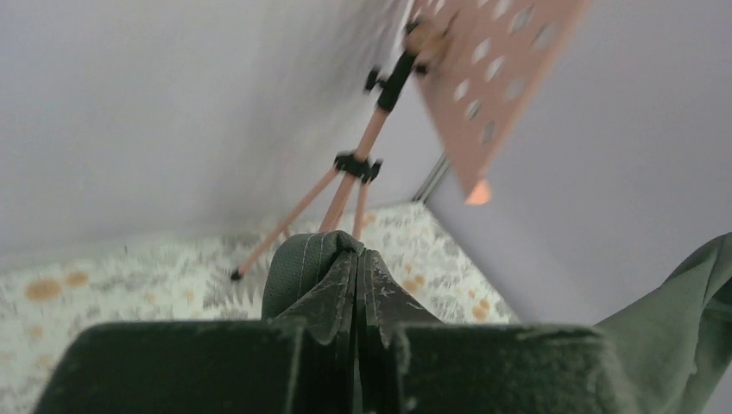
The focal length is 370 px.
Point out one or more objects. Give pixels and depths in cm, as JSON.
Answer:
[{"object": "hem", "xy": [297, 268], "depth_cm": 13.2}]

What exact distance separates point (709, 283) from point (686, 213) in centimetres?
46.2

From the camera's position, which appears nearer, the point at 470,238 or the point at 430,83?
the point at 430,83

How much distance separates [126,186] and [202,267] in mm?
189

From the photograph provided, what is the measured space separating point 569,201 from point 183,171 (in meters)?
0.775

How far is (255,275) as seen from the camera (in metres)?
0.700

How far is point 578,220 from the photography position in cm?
80.4

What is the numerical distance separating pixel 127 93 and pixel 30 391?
38.7cm

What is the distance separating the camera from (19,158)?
450 millimetres

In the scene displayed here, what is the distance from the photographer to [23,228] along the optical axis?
0.516 meters

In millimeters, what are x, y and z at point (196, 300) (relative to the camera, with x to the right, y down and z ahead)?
(-288, 150, 619)

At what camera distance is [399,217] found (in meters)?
1.008

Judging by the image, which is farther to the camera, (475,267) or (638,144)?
(475,267)

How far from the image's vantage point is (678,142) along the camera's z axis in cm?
66.1

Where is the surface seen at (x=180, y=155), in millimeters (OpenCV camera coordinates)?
(-289, -86, 570)

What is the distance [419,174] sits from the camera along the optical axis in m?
1.032

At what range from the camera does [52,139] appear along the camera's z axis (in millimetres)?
455

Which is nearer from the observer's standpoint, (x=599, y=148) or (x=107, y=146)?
(x=107, y=146)
